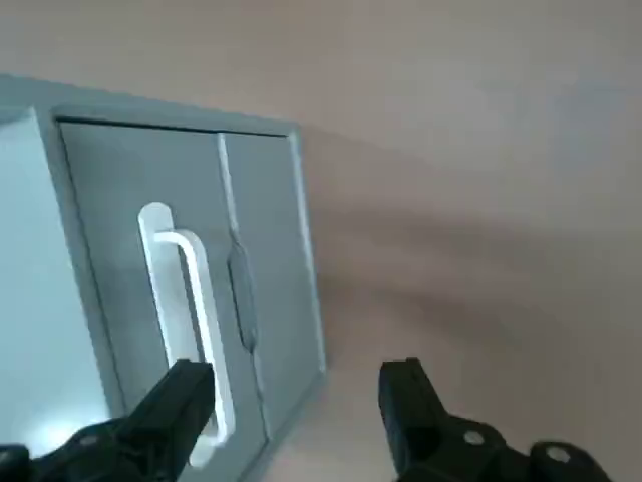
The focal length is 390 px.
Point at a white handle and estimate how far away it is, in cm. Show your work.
Position in the image: (158, 235)
Endpoints: (163, 337), (218, 326)
Apparent size = sqrt((218 - 163)^2 + (337 - 326)^2) = 56 px
Physical size ≈ 3.9 cm
Distance from the camera = focal length * physical size / apparent size = 390 * 3.9 / 56 = 27.2 cm
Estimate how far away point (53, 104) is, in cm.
20.7
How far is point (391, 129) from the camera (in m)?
0.449
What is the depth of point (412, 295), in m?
0.484
